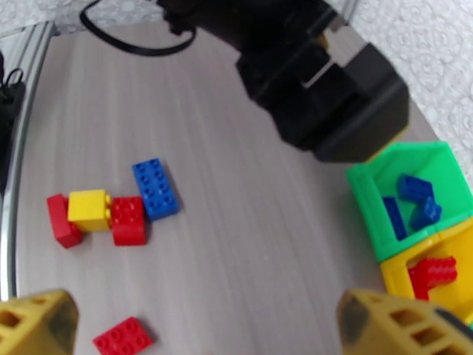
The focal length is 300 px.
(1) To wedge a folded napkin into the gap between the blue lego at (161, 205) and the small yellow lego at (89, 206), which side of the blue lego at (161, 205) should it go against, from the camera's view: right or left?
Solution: Left.
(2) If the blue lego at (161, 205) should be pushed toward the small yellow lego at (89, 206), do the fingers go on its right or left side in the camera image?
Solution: Right.
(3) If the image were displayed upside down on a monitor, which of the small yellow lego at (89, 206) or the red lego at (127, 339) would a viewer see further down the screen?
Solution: The small yellow lego.
